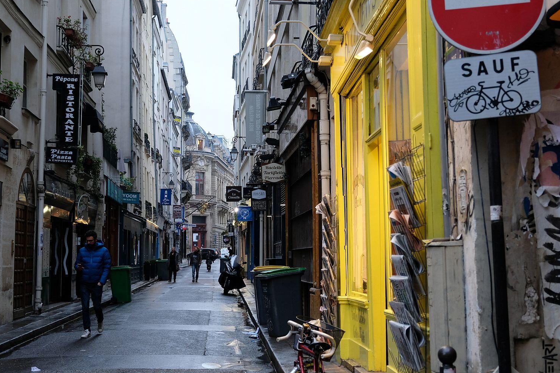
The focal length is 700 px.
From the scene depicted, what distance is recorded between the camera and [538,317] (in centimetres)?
438

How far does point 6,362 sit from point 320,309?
4525mm

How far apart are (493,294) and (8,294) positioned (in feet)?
40.2

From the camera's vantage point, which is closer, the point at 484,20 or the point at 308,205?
the point at 484,20

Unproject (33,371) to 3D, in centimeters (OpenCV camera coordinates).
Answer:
(-305, 230, 868)

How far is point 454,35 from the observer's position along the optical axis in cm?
377

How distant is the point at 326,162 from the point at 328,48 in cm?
172

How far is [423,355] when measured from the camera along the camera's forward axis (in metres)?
5.28

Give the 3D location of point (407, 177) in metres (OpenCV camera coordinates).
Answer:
(1.00, -0.07, 5.56)

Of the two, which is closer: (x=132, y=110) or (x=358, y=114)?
(x=358, y=114)

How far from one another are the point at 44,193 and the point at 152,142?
29.8 meters

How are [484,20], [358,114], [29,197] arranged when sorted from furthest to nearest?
[29,197] > [358,114] > [484,20]

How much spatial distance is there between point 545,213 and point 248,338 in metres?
8.72

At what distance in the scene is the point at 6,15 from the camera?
1427 centimetres

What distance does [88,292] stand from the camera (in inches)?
496

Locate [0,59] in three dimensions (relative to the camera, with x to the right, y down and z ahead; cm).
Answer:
(-584, -266, 1447)

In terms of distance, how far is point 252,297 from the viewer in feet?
71.4

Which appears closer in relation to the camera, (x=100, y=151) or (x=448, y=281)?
(x=448, y=281)

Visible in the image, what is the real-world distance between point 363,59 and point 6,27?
31.1 ft

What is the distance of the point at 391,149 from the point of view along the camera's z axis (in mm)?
6660

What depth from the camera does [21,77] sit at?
51.0 ft

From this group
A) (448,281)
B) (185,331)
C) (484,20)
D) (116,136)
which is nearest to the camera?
(484,20)

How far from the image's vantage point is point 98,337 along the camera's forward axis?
12.0 meters
